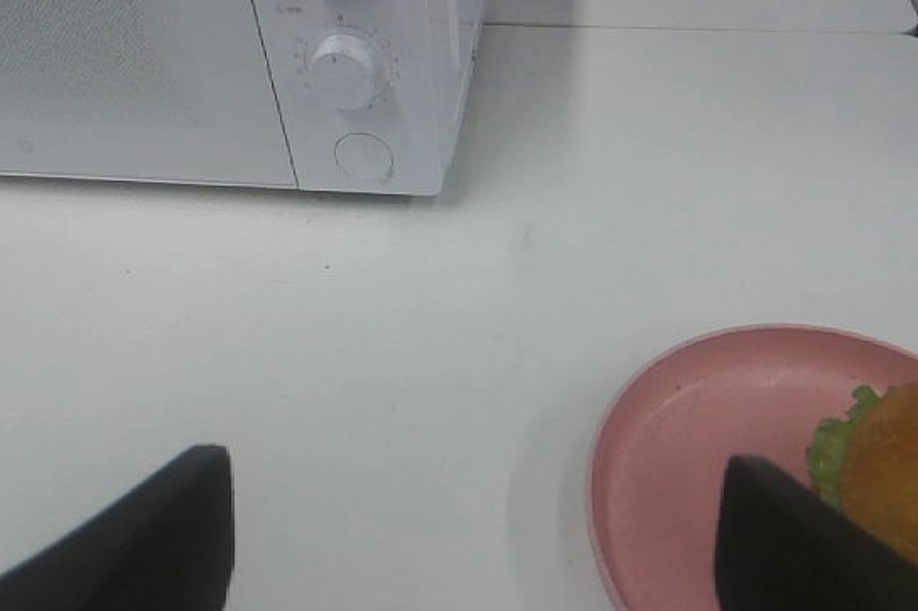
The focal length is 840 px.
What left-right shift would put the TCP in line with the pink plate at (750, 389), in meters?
Right: 0.133 meters
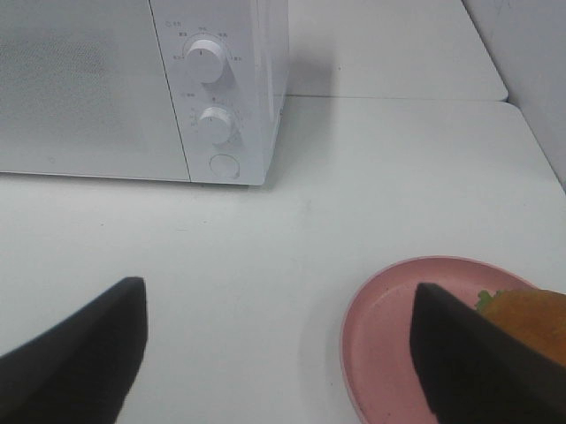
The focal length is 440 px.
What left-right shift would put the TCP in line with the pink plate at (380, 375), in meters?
Right: 0.079 meters
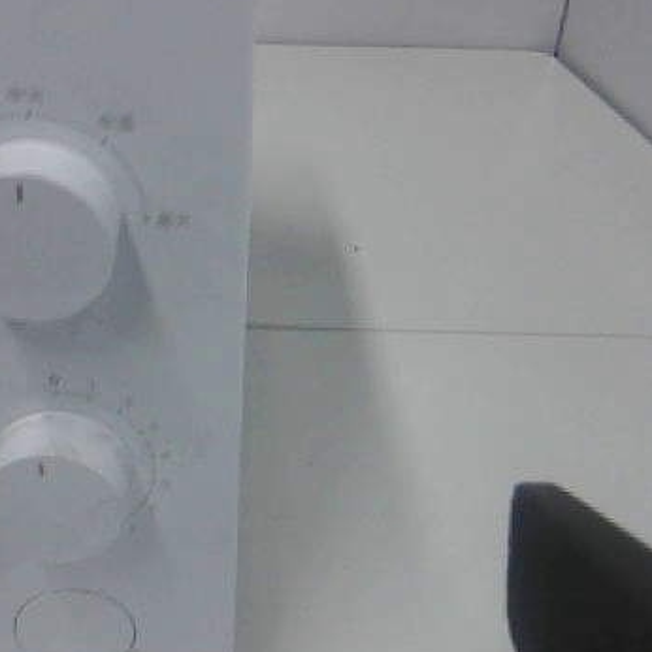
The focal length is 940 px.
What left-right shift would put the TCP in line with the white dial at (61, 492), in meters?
Left: 0.042 meters
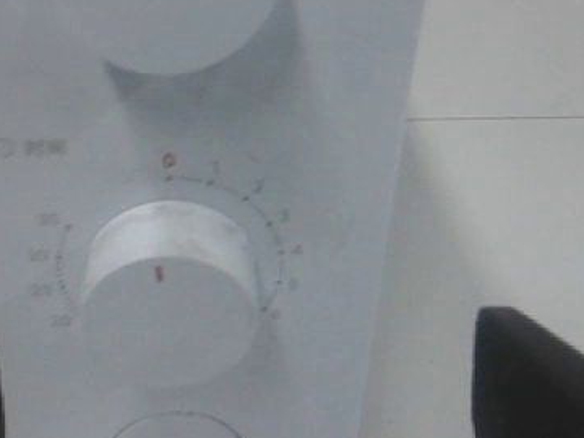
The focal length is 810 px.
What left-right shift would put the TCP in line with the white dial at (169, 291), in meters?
Left: 0.015 meters
